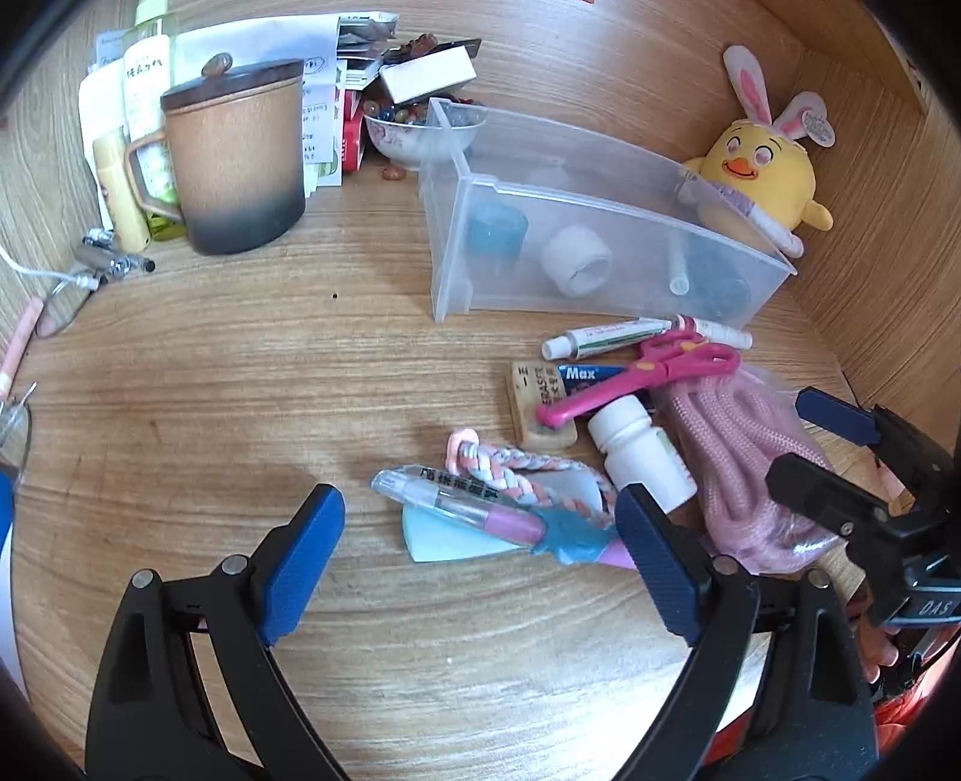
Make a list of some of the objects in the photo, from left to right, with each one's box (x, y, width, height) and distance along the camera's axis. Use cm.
1. white bowl: [365, 116, 115, 56]; 24.3 cm
2. pink pen: [372, 470, 264, 100]; 10.6 cm
3. clear plastic bin: [419, 99, 377, 227]; 13.7 cm
4. beige eraser: [506, 362, 72, 92]; 15.5 cm
5. pink scissors: [536, 327, 204, 101]; 17.6 cm
6. white tube: [542, 318, 130, 42]; 17.2 cm
7. white plastic bottle: [588, 395, 109, 117]; 12.9 cm
8. pink rope bundle: [665, 369, 172, 205]; 13.4 cm
9. white tube: [667, 231, 23, 65]; 19.2 cm
10. white tube: [673, 315, 80, 35]; 21.2 cm

